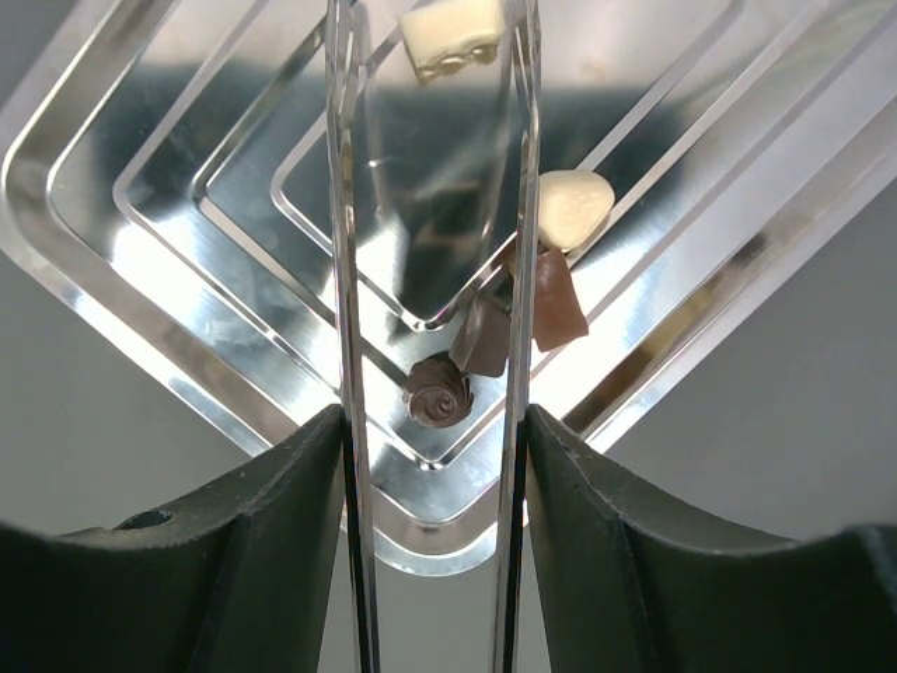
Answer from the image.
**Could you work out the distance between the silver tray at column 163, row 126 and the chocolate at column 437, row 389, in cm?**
Approx. 14.6 centimeters

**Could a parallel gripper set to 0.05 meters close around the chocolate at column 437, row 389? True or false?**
True

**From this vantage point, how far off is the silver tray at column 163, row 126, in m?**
Approx. 0.209 meters

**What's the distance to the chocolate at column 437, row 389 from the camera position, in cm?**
Approx. 21.7 centimeters

